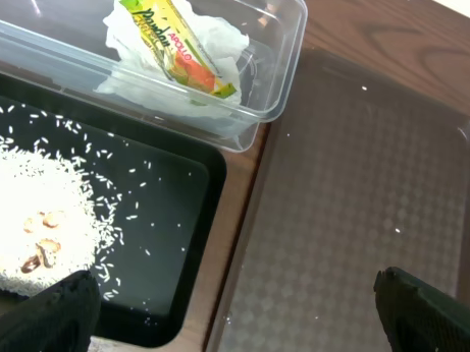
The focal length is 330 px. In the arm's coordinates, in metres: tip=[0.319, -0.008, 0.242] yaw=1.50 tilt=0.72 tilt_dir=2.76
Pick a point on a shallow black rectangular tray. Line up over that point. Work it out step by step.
Shallow black rectangular tray: at (181, 198)
Going straight down, the gripper lands at: (166, 255)
Gap right in the image: about 0.012 m
Gap up in the image: about 0.057 m
Image right, in the arm's axes = (cos(yaw), sin(yaw)) = (cos(1.50), sin(1.50)) = (0.071, 0.997)
Image up, in the arm's axes = (-sin(yaw), cos(yaw)) = (-0.997, 0.071)
Move = gap right * image right + gap up * image up = 0.012 * (0.071, 0.997) + 0.057 * (-0.997, 0.071) = (-0.056, 0.016) m
New position = tip + move = (0.319, -0.008) + (-0.056, 0.016) = (0.263, 0.008) m
Distance to move = sqrt((-0.056)^2 + 0.016^2) = 0.058 m
Lined up already (within 0.02 m)? 0.058 >= 0.02, so no
